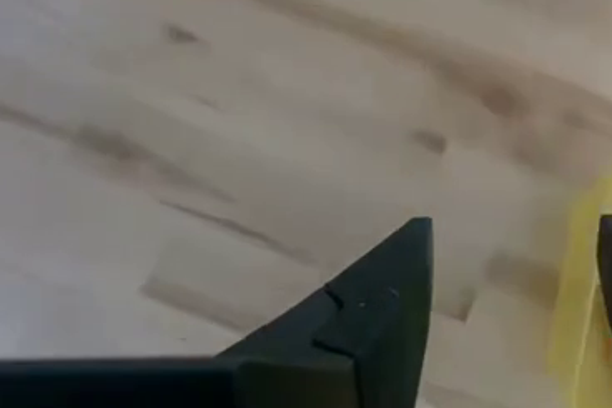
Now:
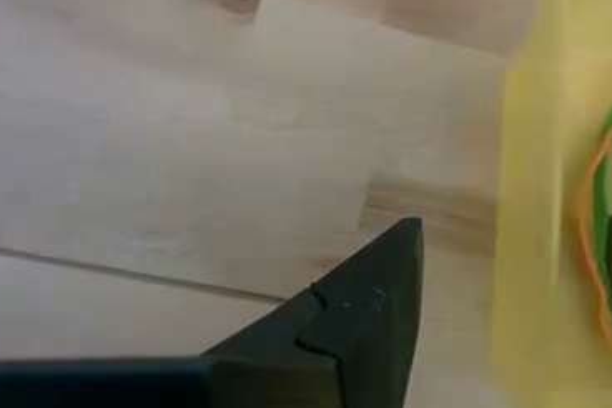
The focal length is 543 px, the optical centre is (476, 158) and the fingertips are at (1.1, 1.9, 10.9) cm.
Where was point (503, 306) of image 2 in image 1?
[554, 339]
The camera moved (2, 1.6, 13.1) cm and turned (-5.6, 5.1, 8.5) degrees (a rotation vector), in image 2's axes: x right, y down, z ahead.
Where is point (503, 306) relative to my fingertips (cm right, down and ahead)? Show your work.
Same point in image 1: (554, 339)
Lens distortion: small
With the camera's turn undone = (554, 339) rotated by (5.6, -5.1, -8.5) degrees = (525, 271)
Shift in y = 271 - 306 = -35 px
Pixels from centre = 271 - 158 = 113 px
Depth = (focal length * move down - pixels from centre * move ahead) / shift = (543 * 1.6 - 113 * 13.1) / (-35) = (868.8 - 1480.3) / (-35) = -611.5 / (-35) = 17.5 cm
Right of the camera = (x - centre x) * depth / focal length = (503 - 476) * 17.5 / 543 = 0.9 cm
Down from the camera = (y - centre y) * depth / focal length = (306 - 158) * 17.5 / 543 = 4.8 cm
Offset = (right, down, depth) - fingertips = (0.9, 4.8, 17.5) - (1.1, 1.9, 10.9) = (-0.2, 2.9, 6.6) cm
Would closing now pinch that exact spot? no
